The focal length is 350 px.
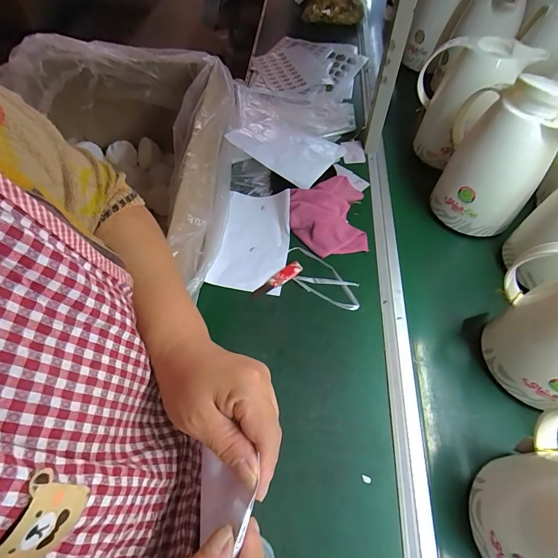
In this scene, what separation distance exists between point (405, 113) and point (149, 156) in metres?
0.715

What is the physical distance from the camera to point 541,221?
1.921 ft

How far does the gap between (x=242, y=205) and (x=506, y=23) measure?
793mm

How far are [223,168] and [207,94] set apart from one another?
6.99 inches

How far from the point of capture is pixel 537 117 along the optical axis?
1.755ft

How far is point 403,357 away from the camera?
564mm

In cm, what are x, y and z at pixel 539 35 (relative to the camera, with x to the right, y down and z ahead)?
(55.7, -52.0, 73.9)

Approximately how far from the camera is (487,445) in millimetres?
497

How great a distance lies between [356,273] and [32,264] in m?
0.542

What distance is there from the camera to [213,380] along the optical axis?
9.08 inches

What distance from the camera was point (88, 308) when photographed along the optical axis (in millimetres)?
205

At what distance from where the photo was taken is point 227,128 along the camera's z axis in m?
0.786

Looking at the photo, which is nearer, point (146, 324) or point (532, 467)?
point (146, 324)

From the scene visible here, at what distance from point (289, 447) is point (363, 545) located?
14.4cm

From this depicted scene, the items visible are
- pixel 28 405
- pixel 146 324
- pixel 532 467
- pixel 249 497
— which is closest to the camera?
pixel 28 405

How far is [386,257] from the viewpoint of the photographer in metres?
0.659

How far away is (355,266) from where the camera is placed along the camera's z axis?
2.151ft

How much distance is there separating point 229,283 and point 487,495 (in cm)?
48.3

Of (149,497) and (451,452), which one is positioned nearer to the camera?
(149,497)

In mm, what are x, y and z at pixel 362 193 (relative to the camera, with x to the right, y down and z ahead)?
(184, -188, 763)

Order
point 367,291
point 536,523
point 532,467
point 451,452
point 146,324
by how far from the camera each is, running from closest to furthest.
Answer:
1. point 146,324
2. point 536,523
3. point 532,467
4. point 451,452
5. point 367,291

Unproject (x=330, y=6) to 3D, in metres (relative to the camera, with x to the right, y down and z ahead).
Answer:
(0.176, -0.942, 1.196)

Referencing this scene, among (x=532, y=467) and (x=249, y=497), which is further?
(x=532, y=467)
